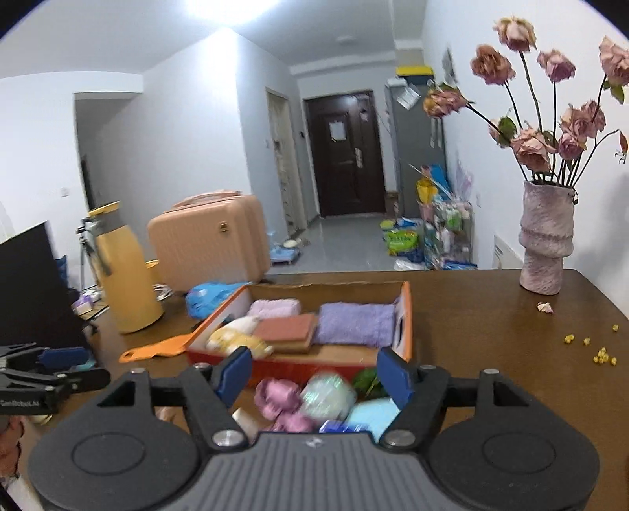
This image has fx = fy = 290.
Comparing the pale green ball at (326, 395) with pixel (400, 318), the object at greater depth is pixel (400, 318).
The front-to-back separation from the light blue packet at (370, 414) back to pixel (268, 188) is 2.9 m.
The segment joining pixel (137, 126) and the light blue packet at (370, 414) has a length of 3.9 m.
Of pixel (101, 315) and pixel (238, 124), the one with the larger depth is pixel (238, 124).
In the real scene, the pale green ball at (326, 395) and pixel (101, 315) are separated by 0.8 m, point to point.
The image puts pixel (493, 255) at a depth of 1.4 m.
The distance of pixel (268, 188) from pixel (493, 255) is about 2.5 m.
